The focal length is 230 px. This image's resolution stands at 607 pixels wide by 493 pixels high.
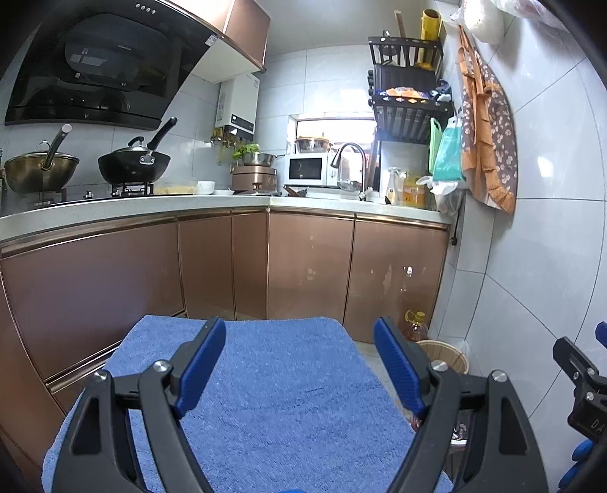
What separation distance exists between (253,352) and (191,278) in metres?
0.41

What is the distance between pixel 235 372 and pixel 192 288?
44.2cm

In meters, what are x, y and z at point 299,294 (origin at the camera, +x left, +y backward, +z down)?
(0.006, -1.238, 0.216)

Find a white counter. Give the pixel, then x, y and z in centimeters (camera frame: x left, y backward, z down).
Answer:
[151,209], at (41.4, -54.4, -12.6)

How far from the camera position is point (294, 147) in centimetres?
168.8

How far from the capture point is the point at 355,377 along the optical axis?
16.49 inches

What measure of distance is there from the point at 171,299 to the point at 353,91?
1752mm

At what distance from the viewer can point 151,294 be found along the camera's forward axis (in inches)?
23.23

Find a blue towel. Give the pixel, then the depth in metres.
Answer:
(265,398), 0.359 metres

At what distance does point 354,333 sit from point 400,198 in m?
0.91

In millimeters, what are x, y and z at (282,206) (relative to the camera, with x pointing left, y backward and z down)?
(93, -1169, -245)

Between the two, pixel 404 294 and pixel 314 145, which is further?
pixel 314 145

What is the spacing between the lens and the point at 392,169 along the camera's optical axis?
1.40 meters

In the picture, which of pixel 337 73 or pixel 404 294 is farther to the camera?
pixel 337 73

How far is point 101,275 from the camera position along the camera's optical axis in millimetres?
421

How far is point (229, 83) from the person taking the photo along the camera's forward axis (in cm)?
127.1

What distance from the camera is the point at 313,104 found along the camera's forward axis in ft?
5.01

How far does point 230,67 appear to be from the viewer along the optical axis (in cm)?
105.0

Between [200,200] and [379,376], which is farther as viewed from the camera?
[379,376]
